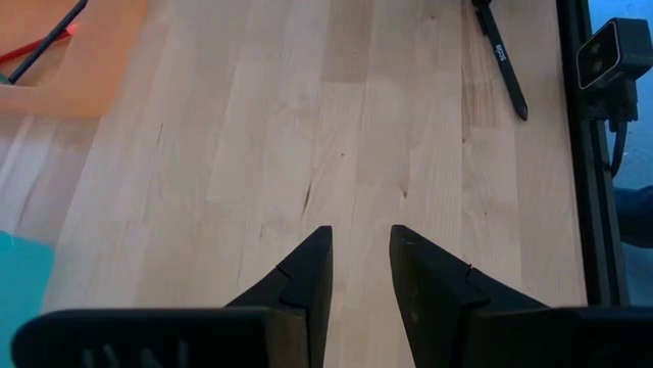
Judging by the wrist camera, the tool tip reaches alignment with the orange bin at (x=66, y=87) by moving up.
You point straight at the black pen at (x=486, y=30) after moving 150 mm to the right and 93 mm up.
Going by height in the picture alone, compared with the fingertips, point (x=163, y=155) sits higher.
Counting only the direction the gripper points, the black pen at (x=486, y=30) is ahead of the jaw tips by 277 mm.
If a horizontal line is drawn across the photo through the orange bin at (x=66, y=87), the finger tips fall below it.
